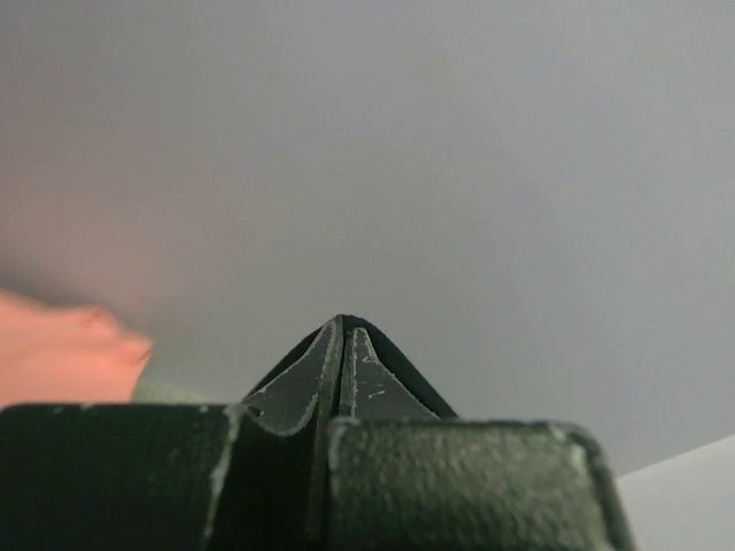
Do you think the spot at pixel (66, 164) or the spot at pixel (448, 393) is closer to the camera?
The spot at pixel (66, 164).
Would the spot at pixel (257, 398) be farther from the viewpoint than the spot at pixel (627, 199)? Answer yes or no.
No.
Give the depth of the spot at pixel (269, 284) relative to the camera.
Approximately 525 mm.
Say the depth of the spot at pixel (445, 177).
Approximately 435 mm.
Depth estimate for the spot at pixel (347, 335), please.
Approximately 128 mm.
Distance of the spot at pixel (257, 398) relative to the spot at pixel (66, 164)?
Approximately 444 mm.
